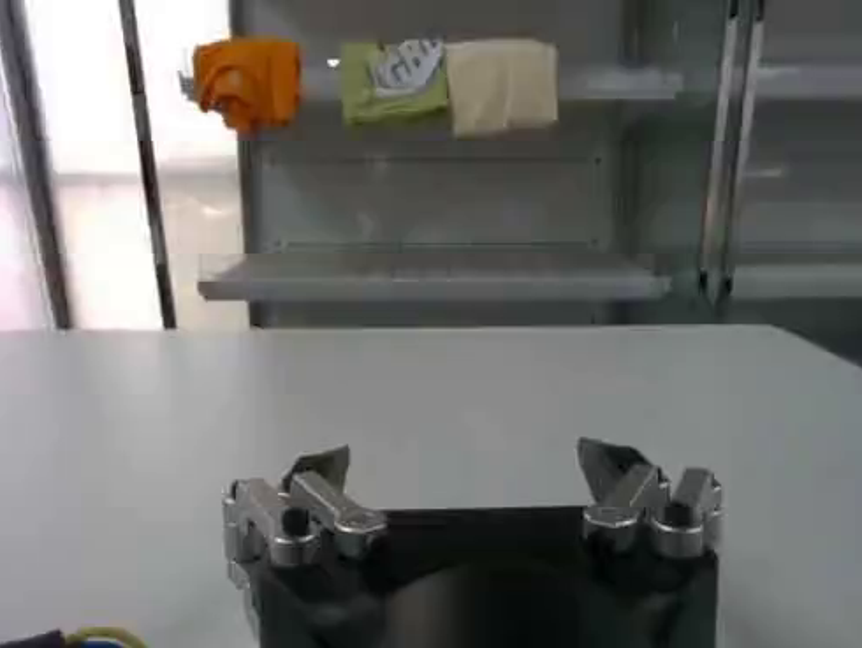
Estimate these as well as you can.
Looking at the picture, what's the actual width of the cloth at pixel (504, 67)?
Answer:
18.7 cm
Let me know the depth of the cloth at pixel (504, 67).
Answer:
100.6 cm
